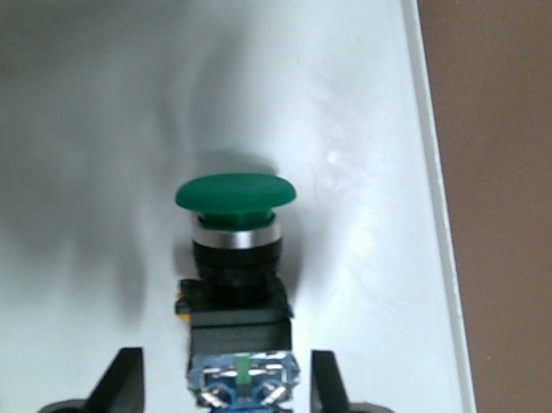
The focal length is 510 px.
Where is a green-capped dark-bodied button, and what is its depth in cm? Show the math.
Pixel: (238, 199)
Opposite edges: (176, 201), (291, 201)
Apparent span = 291 - 176 = 115 px
Physical span ≈ 3.6 cm
Depth = focal length × physical span / apparent span = 510 × 3.6 / 115 = 16.0 cm
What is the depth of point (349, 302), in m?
0.20
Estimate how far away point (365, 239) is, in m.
0.19
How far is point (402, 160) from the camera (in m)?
0.19
